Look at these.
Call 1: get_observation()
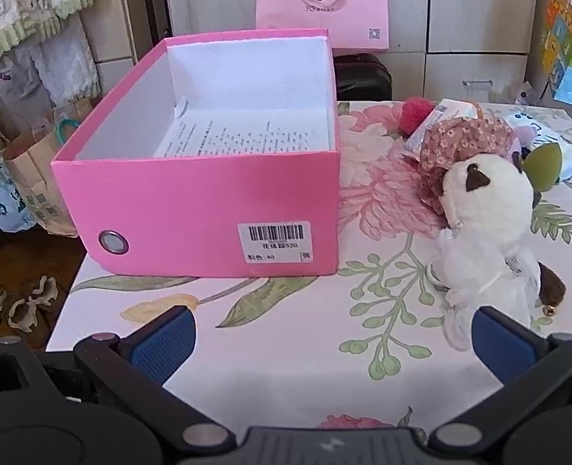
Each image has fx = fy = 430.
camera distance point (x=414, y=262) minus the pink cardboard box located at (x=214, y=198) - 5.0 centimeters
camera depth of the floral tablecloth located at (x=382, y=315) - 29.4 centimeters
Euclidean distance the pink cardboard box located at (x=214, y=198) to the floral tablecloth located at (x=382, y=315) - 13.9 centimeters
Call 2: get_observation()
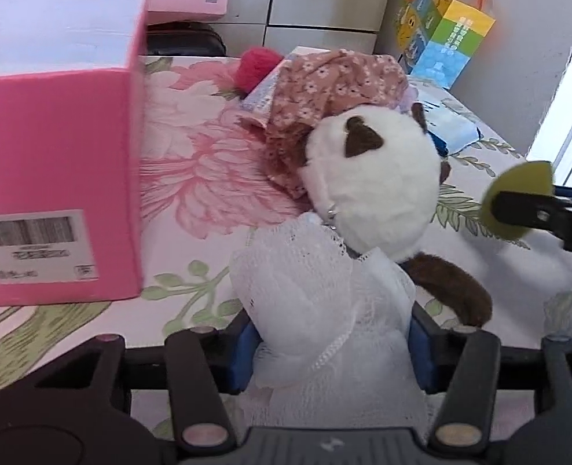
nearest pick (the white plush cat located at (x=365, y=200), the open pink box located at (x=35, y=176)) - the open pink box
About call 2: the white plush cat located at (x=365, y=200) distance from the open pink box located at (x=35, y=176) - 14.6 centimeters
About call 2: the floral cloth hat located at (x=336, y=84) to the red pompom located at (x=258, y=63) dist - 14.7 centimeters
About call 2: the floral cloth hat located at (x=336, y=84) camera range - 21.4 centimeters
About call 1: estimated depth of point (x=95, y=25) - 111.7 centimeters
